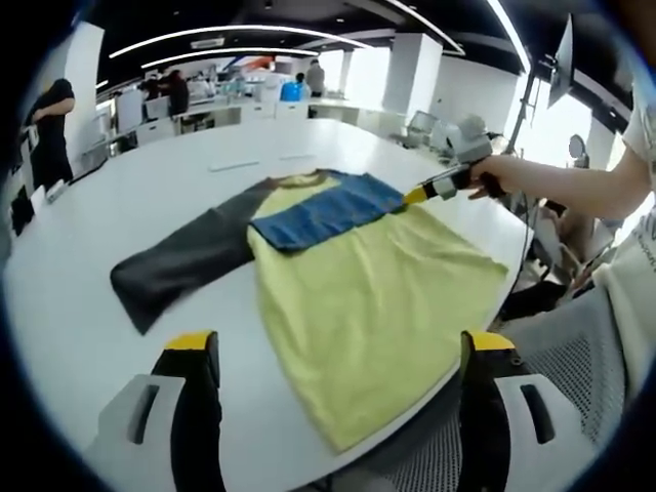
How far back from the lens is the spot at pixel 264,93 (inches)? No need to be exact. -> Approximately 75in.
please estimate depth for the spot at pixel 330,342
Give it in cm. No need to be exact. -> Approximately 18cm.
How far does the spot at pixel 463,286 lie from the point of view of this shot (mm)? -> Approximately 248mm.
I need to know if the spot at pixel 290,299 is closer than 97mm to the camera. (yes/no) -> No.
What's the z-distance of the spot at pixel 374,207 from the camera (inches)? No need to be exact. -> Approximately 14in.
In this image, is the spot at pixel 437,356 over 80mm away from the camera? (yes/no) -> Yes.
